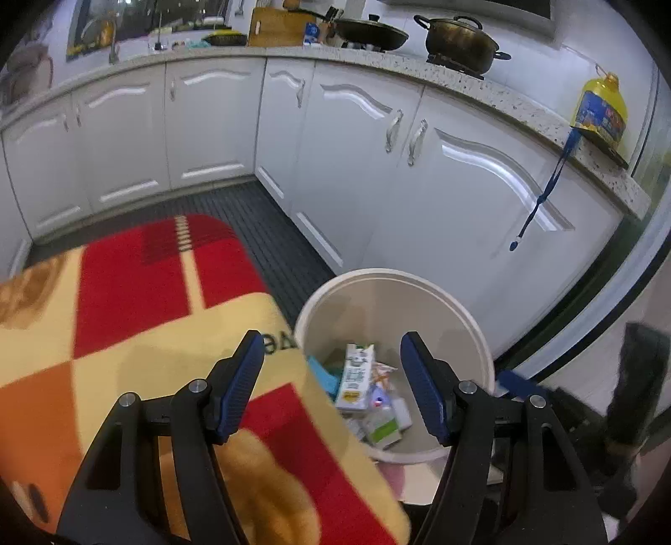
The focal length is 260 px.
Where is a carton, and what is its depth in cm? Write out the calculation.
Pixel: (356, 377)
Edge pixels: (341, 376), (372, 381)
Apparent span = √((372 - 341)² + (381 - 376)²) = 31 px
True span ≈ 4.9 cm
Depth = focal length · true span / apparent span = 260 · 4.9 / 31 = 41.1 cm
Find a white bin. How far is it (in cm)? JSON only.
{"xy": [389, 278], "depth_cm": 37.7}
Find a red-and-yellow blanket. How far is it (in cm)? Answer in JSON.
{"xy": [137, 334], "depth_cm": 16.0}
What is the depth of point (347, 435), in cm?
15.6
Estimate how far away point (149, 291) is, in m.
0.189
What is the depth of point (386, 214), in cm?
62.3
